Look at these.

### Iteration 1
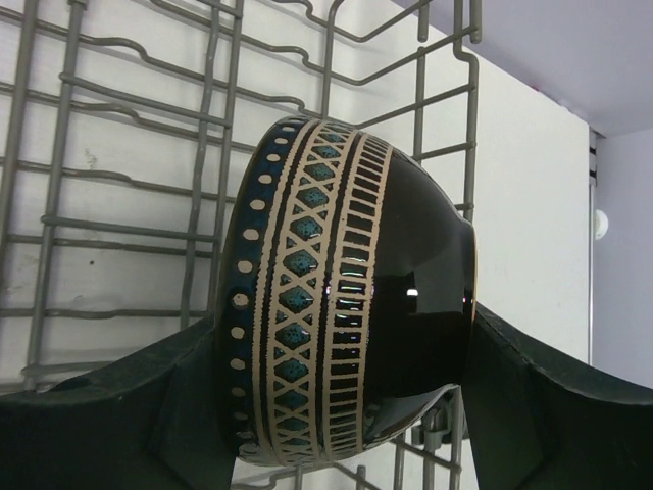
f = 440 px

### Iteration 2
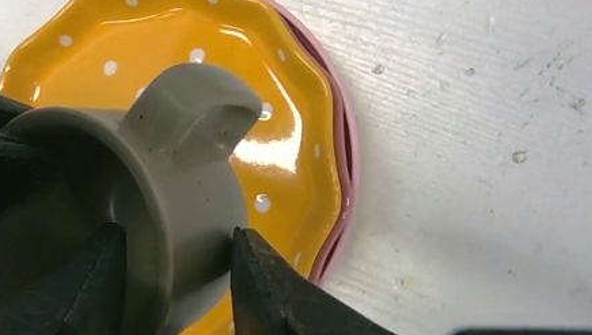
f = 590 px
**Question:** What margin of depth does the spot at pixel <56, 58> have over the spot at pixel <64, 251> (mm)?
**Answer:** 147 mm

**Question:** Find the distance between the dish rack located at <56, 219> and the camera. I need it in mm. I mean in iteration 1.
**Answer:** 184 mm

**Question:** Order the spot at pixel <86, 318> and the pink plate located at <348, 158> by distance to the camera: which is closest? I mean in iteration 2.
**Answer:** The spot at pixel <86, 318>

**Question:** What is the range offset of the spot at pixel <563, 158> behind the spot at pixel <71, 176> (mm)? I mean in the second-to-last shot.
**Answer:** 250 mm

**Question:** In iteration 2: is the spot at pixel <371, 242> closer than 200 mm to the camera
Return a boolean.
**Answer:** False

